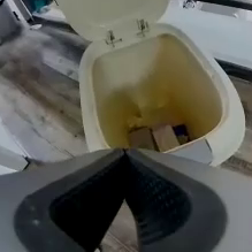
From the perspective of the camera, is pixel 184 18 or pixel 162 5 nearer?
pixel 162 5

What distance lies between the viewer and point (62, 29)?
103.4cm

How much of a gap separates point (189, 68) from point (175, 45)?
0.170 feet

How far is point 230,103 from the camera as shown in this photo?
0.203 meters

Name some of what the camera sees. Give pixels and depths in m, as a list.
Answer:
- bin (213, 97): 0.248 m

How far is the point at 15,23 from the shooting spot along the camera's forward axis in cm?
124.3

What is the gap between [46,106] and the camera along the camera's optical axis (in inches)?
31.06

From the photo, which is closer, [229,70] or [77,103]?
[229,70]

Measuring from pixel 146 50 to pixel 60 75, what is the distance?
663 millimetres

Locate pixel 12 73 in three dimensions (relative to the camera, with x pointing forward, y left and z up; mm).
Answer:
(966, 742, 296)

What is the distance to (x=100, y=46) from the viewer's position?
304mm

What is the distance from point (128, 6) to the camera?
244 mm

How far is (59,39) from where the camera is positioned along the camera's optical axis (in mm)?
991

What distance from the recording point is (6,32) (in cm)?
121.2

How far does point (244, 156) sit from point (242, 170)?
0.049 m

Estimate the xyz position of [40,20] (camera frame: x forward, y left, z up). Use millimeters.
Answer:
(1097, 690, 789)

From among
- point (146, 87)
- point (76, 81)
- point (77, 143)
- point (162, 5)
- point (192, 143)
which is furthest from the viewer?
point (76, 81)

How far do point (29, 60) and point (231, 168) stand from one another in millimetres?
1194
